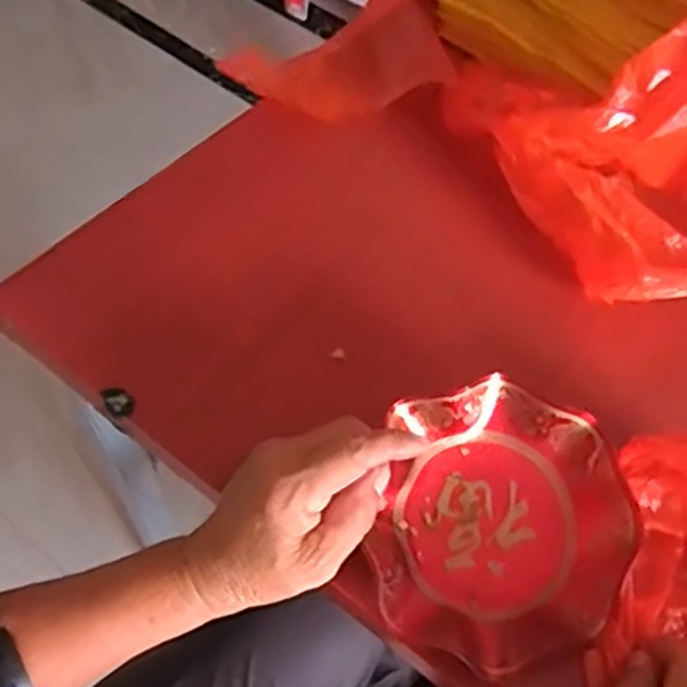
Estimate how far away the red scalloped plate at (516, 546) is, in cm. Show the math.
Endpoints: (495, 374), (495, 680)
Actual size ≈ 15.5 cm
Apparent size = 680 − 374 = 306 px
Focal length ≈ 770 px
Depth = focal length × actual size ÷ apparent size = 770 × 15.5 ÷ 306 = 39.0 cm
